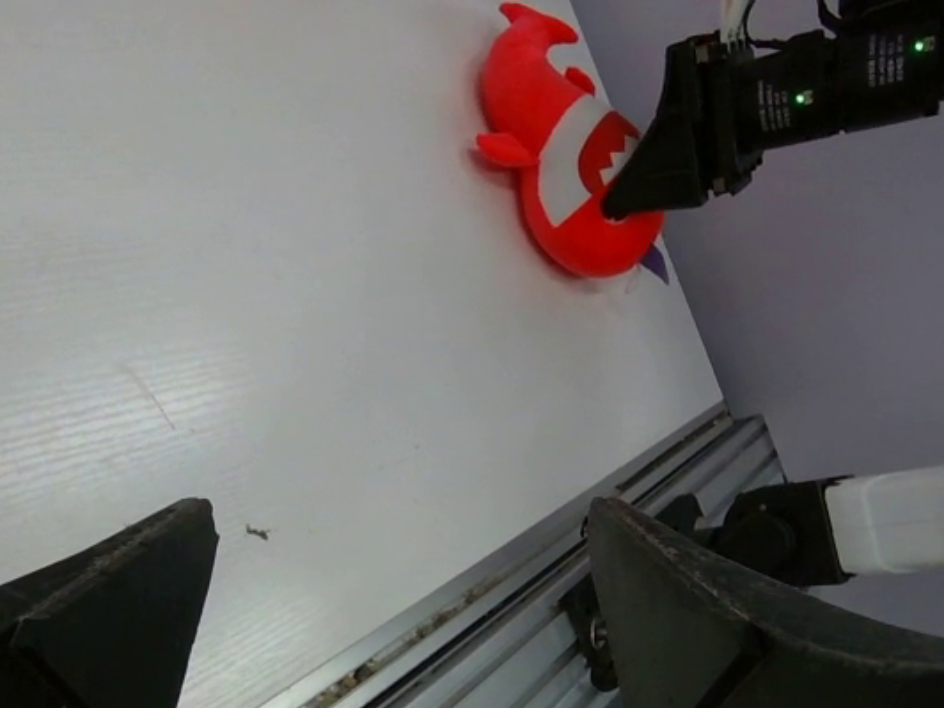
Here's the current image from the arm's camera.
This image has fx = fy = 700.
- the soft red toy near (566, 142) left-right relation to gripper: right
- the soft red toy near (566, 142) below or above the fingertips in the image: above
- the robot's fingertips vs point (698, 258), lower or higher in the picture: lower
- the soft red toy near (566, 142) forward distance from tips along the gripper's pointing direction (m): 0.38
